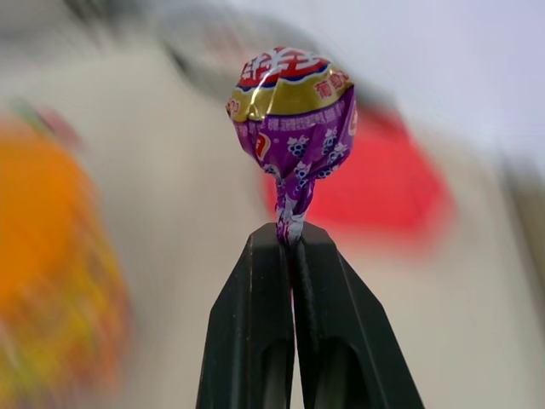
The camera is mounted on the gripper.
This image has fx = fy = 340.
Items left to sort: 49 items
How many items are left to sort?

There are 49 items left to sort.

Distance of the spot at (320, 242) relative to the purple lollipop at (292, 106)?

1.3 in.

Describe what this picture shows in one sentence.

A dark gripper holds a wrapped purple and gold lollipop above a pale surface, with a blurry red object and a blurry orange and yellow object in the background.

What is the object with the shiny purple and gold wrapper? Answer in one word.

Lollipop

